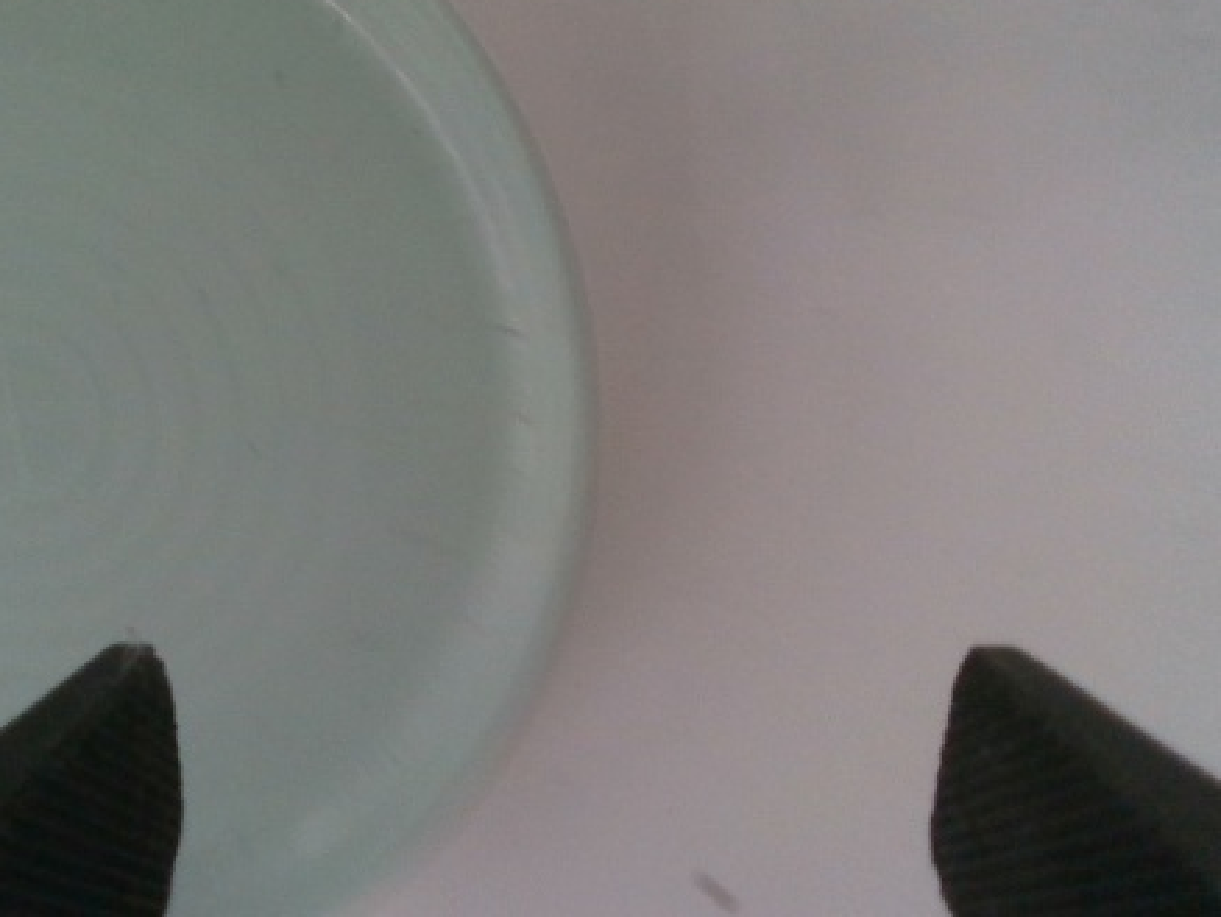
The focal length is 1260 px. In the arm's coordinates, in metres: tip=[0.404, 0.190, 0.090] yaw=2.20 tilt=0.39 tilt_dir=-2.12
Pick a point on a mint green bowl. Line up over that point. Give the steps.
Mint green bowl: at (90, 327)
Spot straight below the gripper: (601, 633)
Error right in the picture ~ -0.079 m
Error up in the picture ~ 0.048 m
Picture right, in the arm's axes = (cos(yaw), sin(yaw)) = (cos(2.20), sin(2.20)) = (-0.589, 0.808)
Picture up, in the arm's axes = (-sin(yaw), cos(yaw)) = (-0.808, -0.589)
Move = error right * picture right + error up * picture up = -0.079 * (-0.589, 0.808) + 0.048 * (-0.808, -0.589) = (0.008, -0.092) m
New position = tip + move = (0.404, 0.190) + (0.008, -0.092) = (0.412, 0.098) m
Distance to move = sqrt(0.008**2 + (-0.092)**2) = 0.092 m
Lined up already (within 0.02 m)? 0.092 >= 0.02, so no
